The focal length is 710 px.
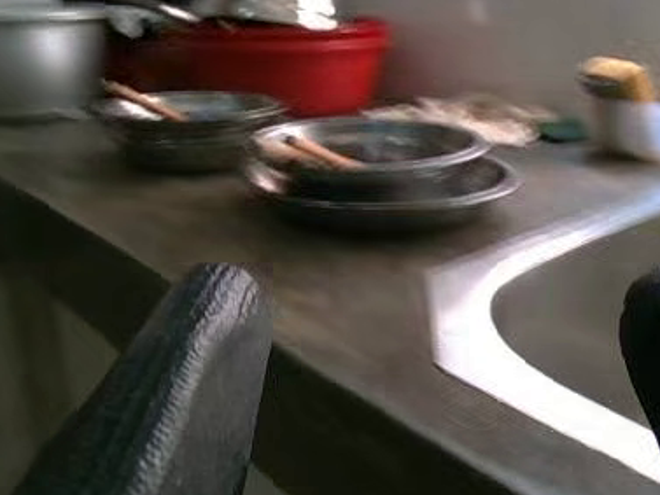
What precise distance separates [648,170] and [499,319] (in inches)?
13.09

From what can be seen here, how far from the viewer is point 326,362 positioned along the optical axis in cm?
29.9

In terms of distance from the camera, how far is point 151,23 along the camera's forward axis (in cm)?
96.8

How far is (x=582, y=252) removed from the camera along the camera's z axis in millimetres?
437

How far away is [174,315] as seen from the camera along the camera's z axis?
0.083 m

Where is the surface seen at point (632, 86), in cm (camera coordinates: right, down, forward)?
(27.3, -14.5, 61.4)

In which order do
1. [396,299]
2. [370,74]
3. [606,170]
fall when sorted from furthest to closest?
[370,74] > [606,170] > [396,299]

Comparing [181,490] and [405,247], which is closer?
[181,490]

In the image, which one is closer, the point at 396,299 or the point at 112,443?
the point at 112,443

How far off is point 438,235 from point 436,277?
68 mm

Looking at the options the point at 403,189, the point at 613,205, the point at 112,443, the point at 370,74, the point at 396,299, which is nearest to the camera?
the point at 112,443

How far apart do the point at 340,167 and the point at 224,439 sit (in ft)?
1.156

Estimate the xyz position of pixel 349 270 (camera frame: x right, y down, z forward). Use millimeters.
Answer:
(12, 12, 394)

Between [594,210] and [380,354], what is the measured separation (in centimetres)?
26.6

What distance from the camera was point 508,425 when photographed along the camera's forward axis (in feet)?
0.825

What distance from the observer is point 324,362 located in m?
0.299

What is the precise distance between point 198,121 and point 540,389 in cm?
37.4

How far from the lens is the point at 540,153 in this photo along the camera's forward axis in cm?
68.2

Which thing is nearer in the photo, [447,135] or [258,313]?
[258,313]

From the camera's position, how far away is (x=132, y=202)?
1.727 ft

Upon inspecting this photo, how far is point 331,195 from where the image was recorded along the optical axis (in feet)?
1.405

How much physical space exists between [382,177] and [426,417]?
18.8 centimetres

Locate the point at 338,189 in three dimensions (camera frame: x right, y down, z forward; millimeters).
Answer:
(6, -35, 424)
